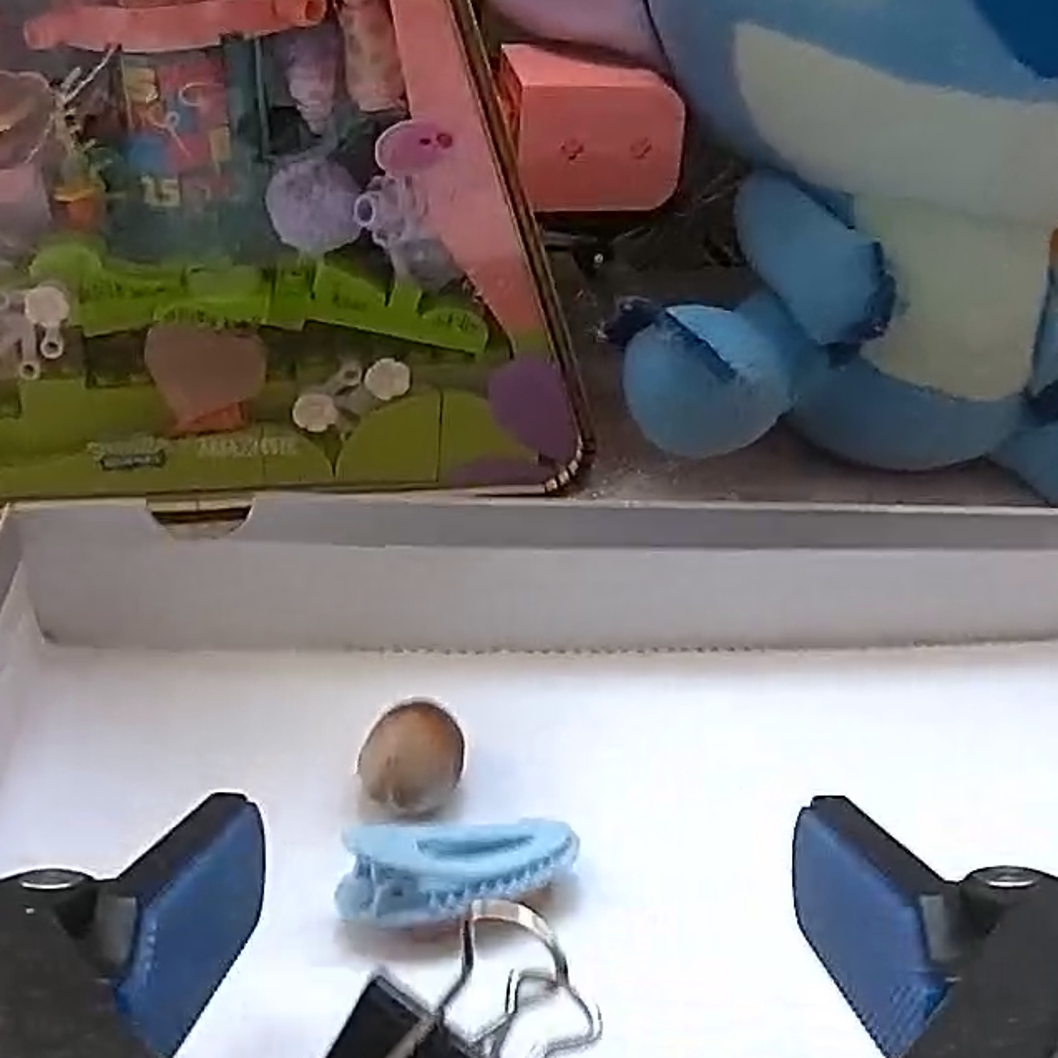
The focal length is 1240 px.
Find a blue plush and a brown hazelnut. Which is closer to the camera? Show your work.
Blue plush: at (912, 105), depth ≈ 25.0 cm
Brown hazelnut: at (414, 761), depth ≈ 20.5 cm
Depths: 20.5 < 25.0
Closer: brown hazelnut
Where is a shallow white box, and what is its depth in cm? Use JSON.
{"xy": [646, 562], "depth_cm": 23.7}
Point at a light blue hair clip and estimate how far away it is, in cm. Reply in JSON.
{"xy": [459, 872], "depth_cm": 18.6}
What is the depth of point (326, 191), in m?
0.254
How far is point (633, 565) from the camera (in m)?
0.238
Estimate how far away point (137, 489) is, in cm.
27.5
